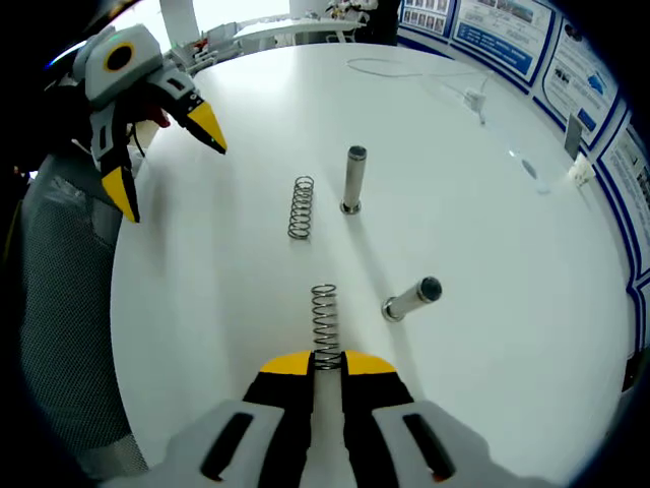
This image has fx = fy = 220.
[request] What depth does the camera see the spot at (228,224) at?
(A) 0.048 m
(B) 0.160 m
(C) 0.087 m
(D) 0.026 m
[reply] (B) 0.160 m
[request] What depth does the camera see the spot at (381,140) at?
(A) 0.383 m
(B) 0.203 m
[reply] (B) 0.203 m
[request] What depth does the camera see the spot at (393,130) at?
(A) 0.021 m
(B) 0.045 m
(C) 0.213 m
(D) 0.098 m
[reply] (C) 0.213 m
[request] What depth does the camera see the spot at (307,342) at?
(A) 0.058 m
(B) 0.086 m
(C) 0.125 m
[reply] (C) 0.125 m
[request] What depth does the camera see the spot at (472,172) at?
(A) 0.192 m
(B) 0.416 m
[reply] (A) 0.192 m
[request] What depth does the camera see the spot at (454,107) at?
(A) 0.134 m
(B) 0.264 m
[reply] (B) 0.264 m
